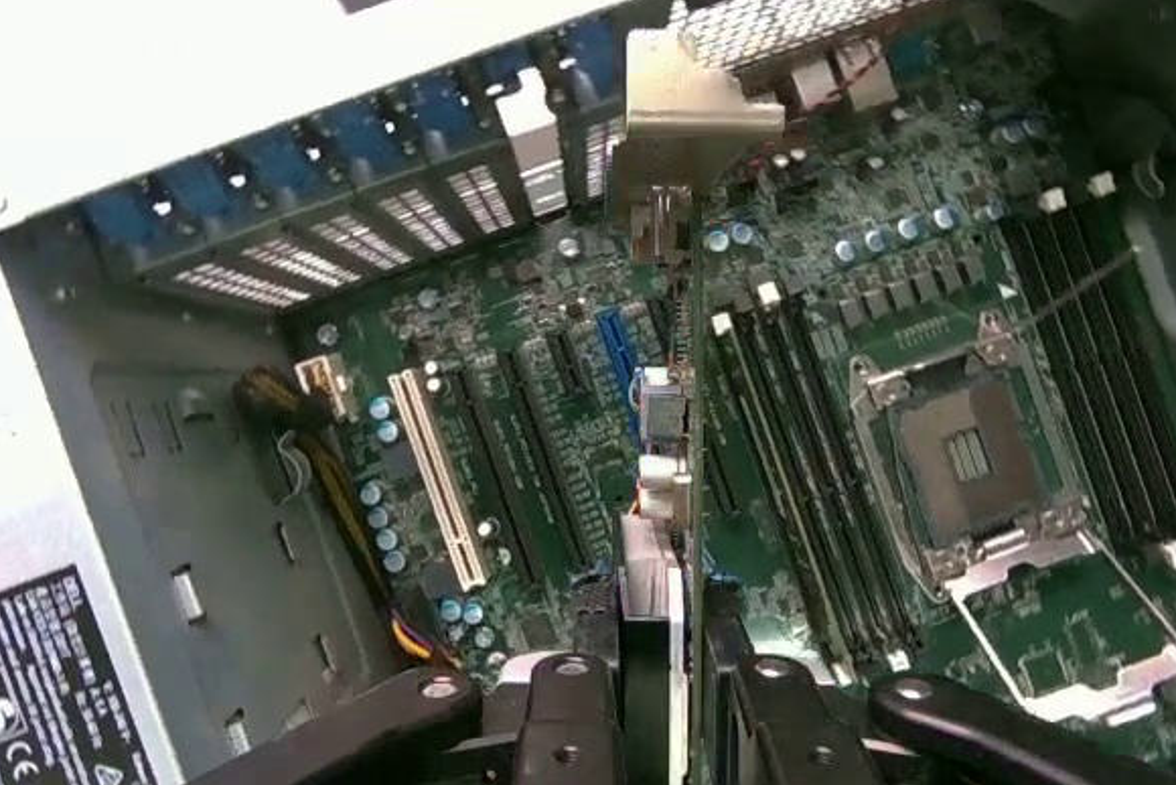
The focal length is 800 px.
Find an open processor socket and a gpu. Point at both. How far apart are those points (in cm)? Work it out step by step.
Open processor socket: pixel (972, 467), depth ≈ 31.4 cm
Gpu: pixel (657, 548), depth ≈ 14.7 cm
Difference across the image ≈ 13.4 cm
Depth difference = 31.4 − 14.7 = 16.7 cm
Distance = √(difference across the image² + depth difference²) = √(13.4² + 16.7²) = 21.4 cm
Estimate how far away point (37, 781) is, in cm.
16.5
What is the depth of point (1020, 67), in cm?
31.8
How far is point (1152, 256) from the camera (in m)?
0.312
